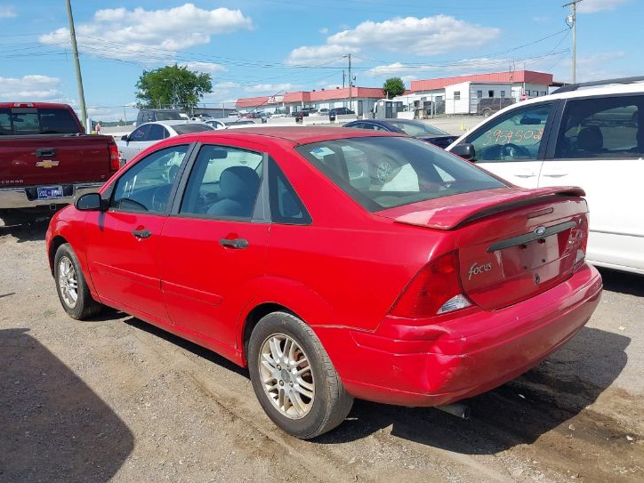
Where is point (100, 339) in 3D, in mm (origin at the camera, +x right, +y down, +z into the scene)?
(-1851, 819, 5034)

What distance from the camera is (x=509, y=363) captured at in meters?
2.91

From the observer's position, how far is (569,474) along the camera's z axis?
2.99 metres

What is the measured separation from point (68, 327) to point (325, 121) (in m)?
43.2

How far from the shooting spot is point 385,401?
290 cm

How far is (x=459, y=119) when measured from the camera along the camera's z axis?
5294 cm

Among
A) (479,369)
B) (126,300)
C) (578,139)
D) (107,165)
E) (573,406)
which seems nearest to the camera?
(479,369)

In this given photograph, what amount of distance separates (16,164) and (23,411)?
19.3ft

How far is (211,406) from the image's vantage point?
12.6ft

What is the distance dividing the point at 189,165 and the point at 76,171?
5.90 metres

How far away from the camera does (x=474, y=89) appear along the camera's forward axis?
67.3 metres

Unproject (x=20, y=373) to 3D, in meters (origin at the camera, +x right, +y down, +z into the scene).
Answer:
(-2.23, 0.97, 4.43)

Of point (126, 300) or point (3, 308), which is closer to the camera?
point (126, 300)

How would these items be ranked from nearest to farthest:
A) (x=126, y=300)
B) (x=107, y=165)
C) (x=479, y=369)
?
(x=479, y=369)
(x=126, y=300)
(x=107, y=165)

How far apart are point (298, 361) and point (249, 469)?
601 millimetres

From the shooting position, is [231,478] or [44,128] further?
[44,128]

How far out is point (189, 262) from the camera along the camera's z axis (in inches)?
150

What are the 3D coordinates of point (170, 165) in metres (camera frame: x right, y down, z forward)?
(-1.09, -0.55, 4.33)

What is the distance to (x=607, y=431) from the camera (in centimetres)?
338

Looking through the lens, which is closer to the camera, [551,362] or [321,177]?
[321,177]

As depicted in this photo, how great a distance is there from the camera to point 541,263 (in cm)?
321

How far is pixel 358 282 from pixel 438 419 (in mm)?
1274

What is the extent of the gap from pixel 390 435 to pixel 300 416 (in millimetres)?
538
